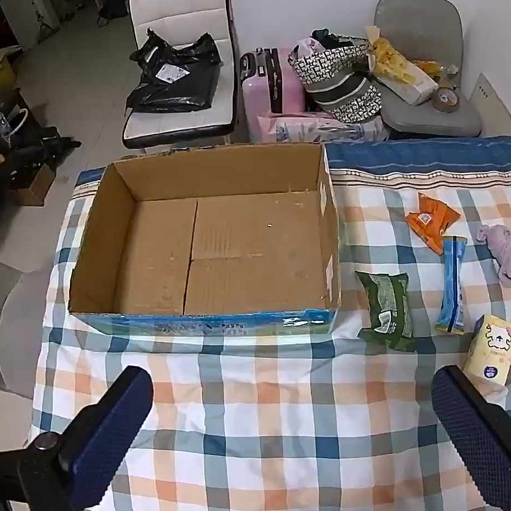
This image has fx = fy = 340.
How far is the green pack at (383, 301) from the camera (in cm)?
46.8
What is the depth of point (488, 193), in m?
0.538
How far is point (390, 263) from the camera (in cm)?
49.5
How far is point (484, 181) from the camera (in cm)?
55.0
